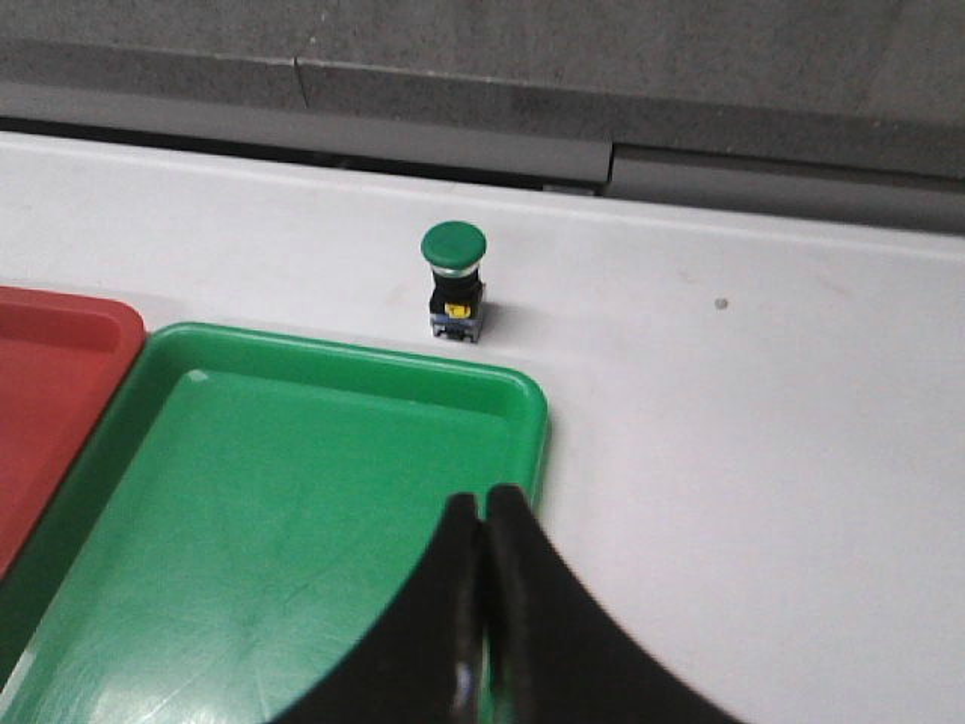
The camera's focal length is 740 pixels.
- What's the green cap's width (centimetres)?
- My estimate is 3.7cm.
- Work out how far the green cap is from the camera's viewpoint. Use centimetres.
- Roughly 42.7cm.
